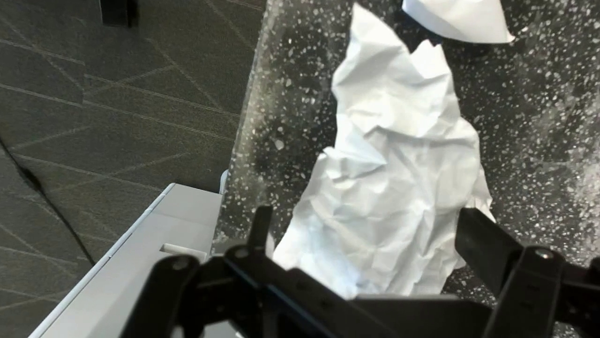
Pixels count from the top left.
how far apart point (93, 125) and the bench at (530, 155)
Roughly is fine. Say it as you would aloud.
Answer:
One hundred sixteen centimetres
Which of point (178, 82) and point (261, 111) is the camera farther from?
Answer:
Point (178, 82)
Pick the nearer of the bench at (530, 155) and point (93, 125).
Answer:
The bench at (530, 155)
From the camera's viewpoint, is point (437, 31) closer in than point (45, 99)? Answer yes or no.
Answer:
Yes
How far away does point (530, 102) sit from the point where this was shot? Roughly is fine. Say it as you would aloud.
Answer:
Eighteen centimetres
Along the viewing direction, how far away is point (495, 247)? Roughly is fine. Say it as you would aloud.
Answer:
Twelve centimetres
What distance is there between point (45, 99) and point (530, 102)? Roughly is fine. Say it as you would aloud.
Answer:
One hundred twenty-three centimetres
